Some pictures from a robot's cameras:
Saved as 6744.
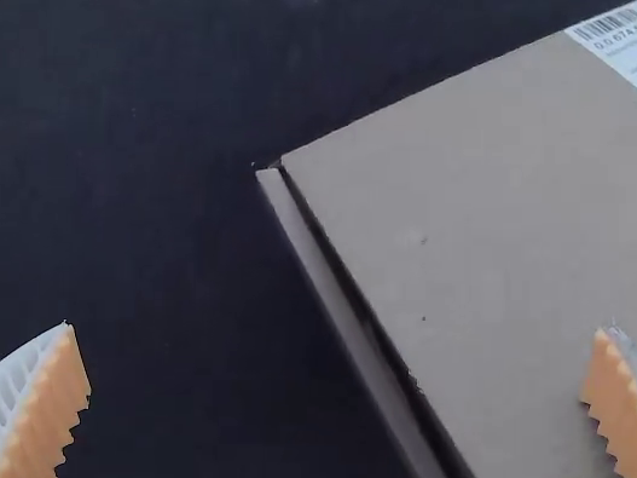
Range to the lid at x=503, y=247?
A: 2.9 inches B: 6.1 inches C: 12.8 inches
B

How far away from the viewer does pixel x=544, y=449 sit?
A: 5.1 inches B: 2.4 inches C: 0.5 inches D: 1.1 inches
A

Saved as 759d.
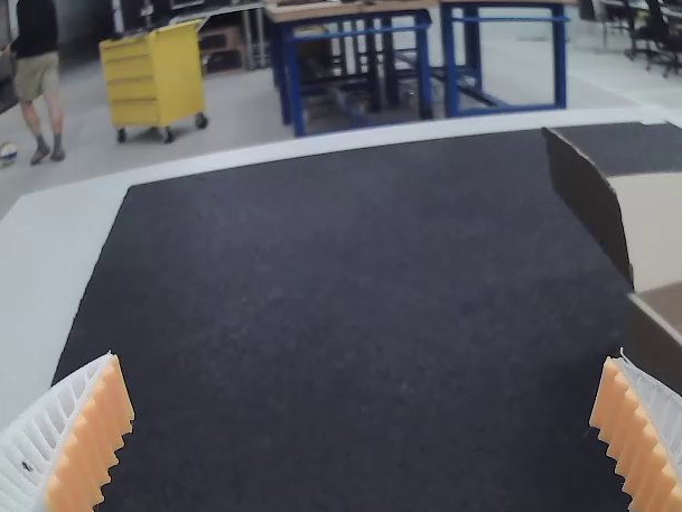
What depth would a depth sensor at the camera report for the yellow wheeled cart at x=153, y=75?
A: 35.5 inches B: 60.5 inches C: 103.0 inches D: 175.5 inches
D

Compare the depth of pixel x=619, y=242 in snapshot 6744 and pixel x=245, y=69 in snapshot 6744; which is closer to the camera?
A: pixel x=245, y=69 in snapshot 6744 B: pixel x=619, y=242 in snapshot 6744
B

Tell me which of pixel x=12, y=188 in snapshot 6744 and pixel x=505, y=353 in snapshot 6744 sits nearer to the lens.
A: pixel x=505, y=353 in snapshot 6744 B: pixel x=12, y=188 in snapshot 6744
A

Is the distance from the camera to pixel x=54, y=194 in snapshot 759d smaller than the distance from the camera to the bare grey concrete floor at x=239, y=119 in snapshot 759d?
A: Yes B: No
A

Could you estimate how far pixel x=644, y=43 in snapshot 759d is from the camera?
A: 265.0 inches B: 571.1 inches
A

